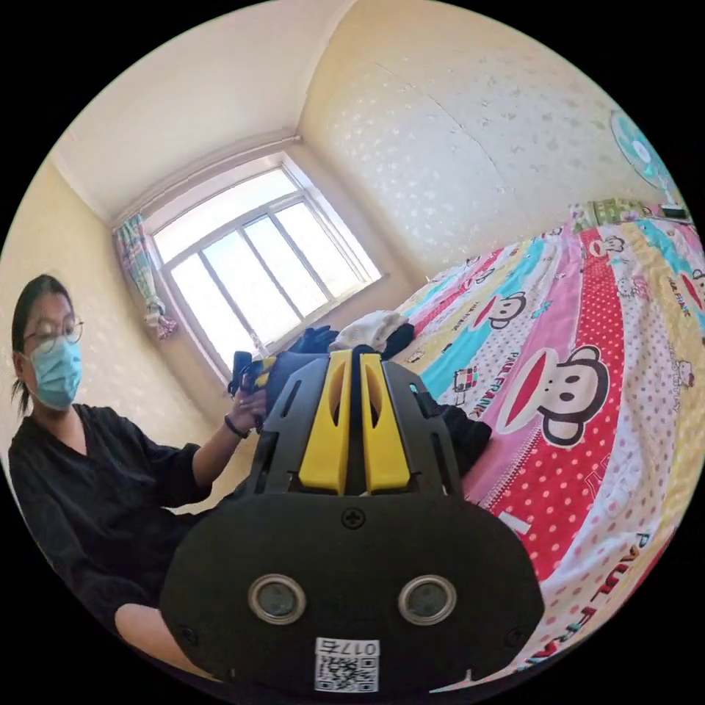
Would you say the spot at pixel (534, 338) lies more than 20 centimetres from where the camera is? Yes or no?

yes

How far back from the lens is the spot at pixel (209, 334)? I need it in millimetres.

1470 millimetres

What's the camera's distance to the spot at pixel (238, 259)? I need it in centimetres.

155.2 centimetres

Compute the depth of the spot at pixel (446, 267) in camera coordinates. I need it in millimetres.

1462 millimetres

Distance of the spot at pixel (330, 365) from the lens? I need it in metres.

0.105 metres

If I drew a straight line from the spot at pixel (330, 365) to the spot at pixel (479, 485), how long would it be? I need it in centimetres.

21.2 centimetres

